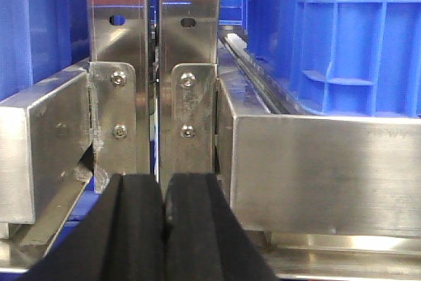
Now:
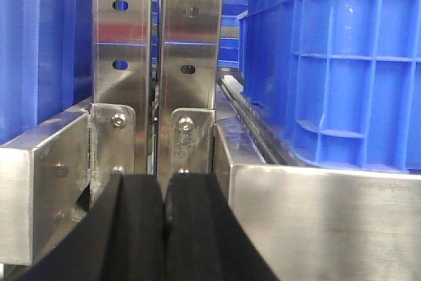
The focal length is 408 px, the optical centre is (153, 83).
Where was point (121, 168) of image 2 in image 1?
[123, 127]
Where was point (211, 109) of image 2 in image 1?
[213, 63]
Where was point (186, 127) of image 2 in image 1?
[188, 83]
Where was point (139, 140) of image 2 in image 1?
[140, 100]
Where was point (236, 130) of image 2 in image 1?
[239, 82]
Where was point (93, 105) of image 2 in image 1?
[91, 63]
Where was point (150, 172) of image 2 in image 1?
[153, 130]
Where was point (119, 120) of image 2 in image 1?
[118, 78]
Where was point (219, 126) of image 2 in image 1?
[221, 80]
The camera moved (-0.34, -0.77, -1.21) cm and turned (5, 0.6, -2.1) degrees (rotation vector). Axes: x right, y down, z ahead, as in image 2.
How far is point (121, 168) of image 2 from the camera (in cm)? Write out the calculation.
Match in image 1: (123, 127)
Lens distortion: small
With the camera's turn undone = (123, 127) rotated by (-5, -0.6, 2.1) degrees = (116, 162)
Shift in y = 162 − 168 = -6 px, too small to triangulate
Depth ≈ 37.5 cm
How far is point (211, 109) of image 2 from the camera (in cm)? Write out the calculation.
Match in image 1: (213, 63)
Lens distortion: small
With the camera's turn undone = (213, 63) rotated by (-5, -0.6, 2.1) degrees = (209, 101)
Shift in y = 101 − 109 = -8 px, too small to triangulate
Depth ≈ 36.6 cm
